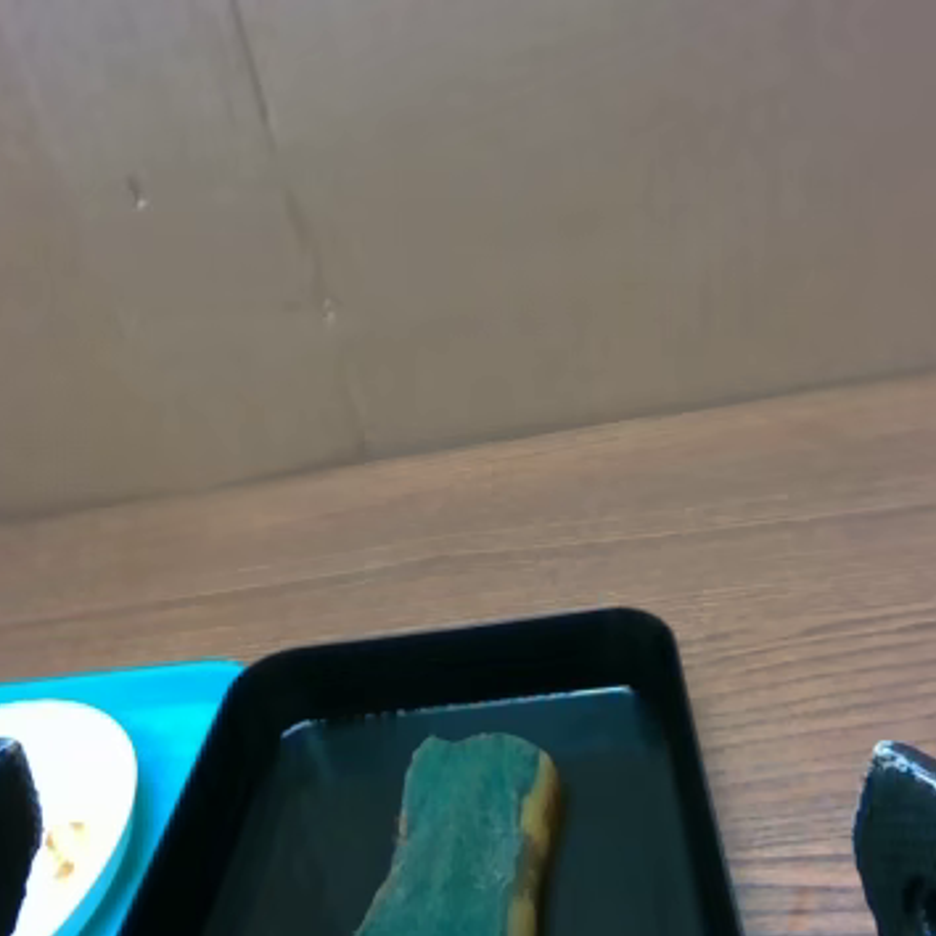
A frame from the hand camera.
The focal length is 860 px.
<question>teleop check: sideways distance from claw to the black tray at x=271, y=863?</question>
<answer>For the black tray: 0.065 metres left.</answer>
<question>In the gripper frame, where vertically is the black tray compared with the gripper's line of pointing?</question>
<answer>0.195 metres down in the wrist view.</answer>
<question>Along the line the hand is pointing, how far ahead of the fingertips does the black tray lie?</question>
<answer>The black tray: 0.158 metres.</answer>
